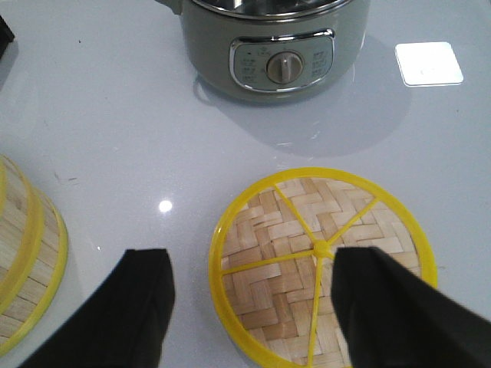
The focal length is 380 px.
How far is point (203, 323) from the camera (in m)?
0.371
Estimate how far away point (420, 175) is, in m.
0.444
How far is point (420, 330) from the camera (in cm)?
7.5
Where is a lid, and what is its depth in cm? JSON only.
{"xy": [278, 235], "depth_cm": 37.6}
